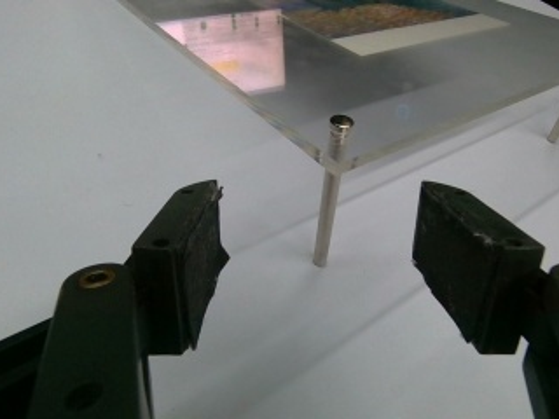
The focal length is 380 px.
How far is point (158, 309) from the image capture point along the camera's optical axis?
0.074 m

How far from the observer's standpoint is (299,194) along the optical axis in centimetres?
19.2

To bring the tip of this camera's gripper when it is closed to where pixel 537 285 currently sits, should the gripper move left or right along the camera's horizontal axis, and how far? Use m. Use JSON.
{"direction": "right", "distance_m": 0.042}

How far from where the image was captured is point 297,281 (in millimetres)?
160

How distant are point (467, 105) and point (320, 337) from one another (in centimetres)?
11.1

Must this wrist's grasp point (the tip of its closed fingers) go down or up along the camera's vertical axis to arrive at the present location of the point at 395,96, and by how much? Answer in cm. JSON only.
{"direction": "up", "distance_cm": 4.1}

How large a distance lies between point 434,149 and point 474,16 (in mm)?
93

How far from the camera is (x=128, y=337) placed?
0.057 metres

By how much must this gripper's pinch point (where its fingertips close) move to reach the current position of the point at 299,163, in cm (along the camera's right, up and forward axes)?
(0.2, 2.1, 9.9)

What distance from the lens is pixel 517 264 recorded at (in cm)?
7.1

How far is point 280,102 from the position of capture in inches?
5.57

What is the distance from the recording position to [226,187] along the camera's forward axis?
187mm

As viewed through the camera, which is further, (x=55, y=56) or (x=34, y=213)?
(x=55, y=56)

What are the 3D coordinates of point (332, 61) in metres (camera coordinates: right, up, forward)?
(0.024, 0.067, 0.171)

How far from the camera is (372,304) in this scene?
0.159 m

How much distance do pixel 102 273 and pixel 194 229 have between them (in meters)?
0.019

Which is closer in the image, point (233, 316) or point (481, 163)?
point (233, 316)

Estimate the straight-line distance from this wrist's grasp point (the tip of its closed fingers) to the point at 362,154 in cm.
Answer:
2.7

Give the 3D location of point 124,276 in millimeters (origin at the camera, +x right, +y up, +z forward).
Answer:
(-28, -12, 70)

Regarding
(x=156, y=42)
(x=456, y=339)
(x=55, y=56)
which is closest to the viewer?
(x=456, y=339)

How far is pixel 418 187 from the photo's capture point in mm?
209

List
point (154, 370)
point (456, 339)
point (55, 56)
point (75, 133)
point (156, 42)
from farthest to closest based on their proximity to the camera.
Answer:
point (156, 42) > point (55, 56) > point (75, 133) > point (456, 339) > point (154, 370)

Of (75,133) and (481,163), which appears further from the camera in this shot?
(481,163)

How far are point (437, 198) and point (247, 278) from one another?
90mm

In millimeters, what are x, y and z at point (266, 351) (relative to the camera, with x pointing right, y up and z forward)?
(-5, -52, 140)

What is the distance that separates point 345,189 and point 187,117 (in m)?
0.096
